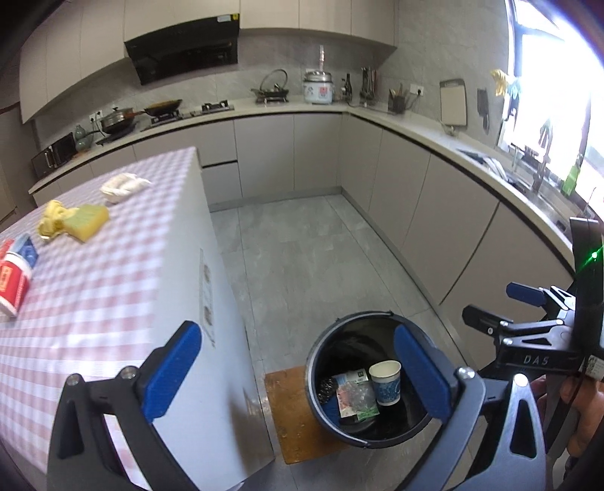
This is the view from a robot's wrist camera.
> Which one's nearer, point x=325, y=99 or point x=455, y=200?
point x=455, y=200
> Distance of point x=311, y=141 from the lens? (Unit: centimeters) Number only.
160.6
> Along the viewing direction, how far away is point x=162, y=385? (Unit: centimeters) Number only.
6.7
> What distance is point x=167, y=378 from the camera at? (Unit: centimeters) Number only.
7.1
